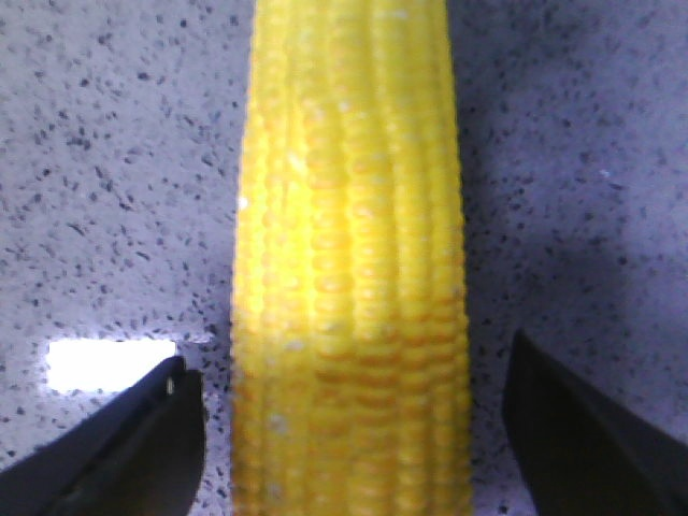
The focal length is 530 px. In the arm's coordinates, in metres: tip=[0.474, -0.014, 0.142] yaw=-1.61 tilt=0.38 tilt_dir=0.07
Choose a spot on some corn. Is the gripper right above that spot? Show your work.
Corn: at (352, 397)
Where the gripper would land: (354, 390)
Error right in the image ≈ 0.001 m
Error up in the image ≈ 0.004 m
Image right, in the arm's axes = (cos(yaw), sin(yaw)) = (cos(-1.61), sin(-1.61)) = (-0.039, -0.999)
Image up, in the arm's axes = (-sin(yaw), cos(yaw)) = (0.999, -0.039)
Move = error right × image right + error up × image up = 0.001 × (-0.039, -0.999) + 0.004 × (0.999, -0.039) = (0.004, -0.001) m
Target = tip + move = (0.474, -0.014) + (0.004, -0.001) = (0.478, -0.015) m
Distance to move = √(0.004² + (-0.001)²) = 0.004 m
Lined up (within 0.02 m)? 0.004 < 0.02, so yes
